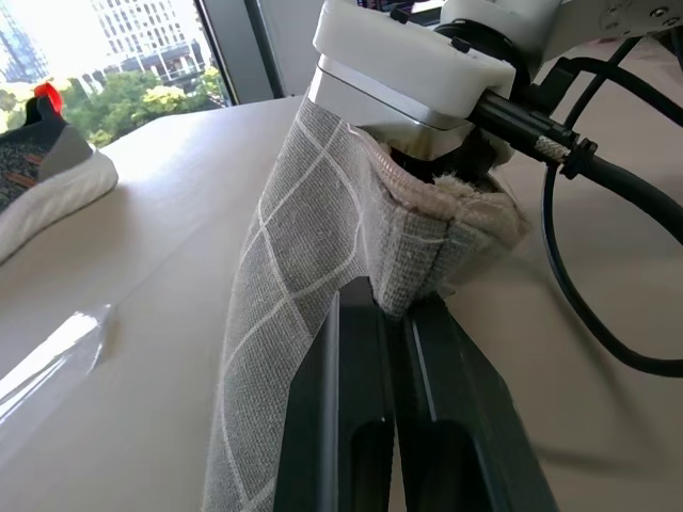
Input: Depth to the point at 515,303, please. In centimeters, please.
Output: About 19.7 cm from the camera.
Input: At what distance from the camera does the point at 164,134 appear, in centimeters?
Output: The camera is 64.3 cm from the point at 164,134.
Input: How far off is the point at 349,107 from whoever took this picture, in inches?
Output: Its depth is about 4.4 in.
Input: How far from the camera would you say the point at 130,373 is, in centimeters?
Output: Looks like 22.5 cm.
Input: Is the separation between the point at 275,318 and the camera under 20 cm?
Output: yes
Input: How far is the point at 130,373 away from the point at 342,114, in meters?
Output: Best guess: 0.187 m.
